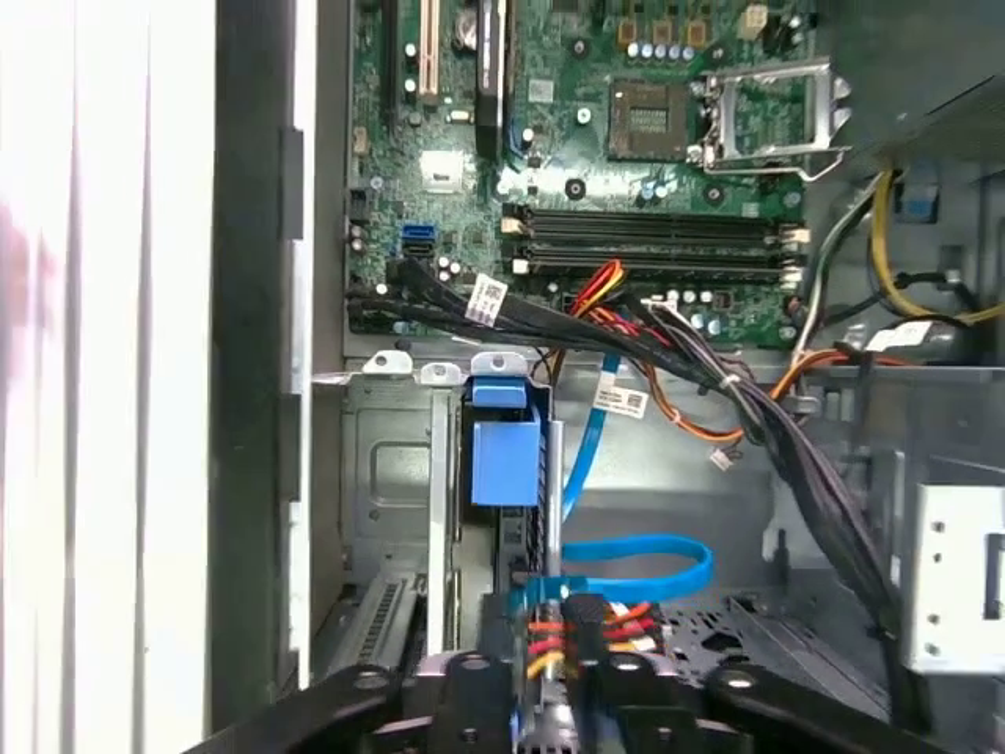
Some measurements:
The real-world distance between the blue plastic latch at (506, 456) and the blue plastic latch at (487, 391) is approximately 0.022 m.
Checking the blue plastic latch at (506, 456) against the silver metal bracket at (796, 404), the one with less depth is the blue plastic latch.
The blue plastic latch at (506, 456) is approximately 0.021 m in width.
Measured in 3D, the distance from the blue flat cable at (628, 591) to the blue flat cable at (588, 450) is 0.088 m.
